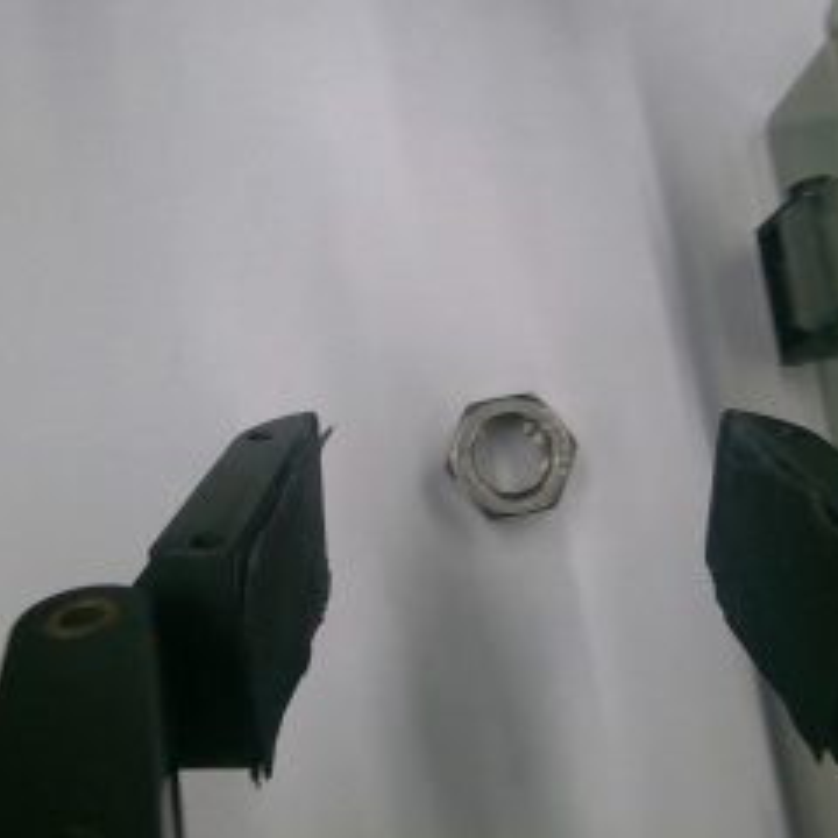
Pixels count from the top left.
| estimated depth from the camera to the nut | 0.133 m. |
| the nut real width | 0.023 m. |
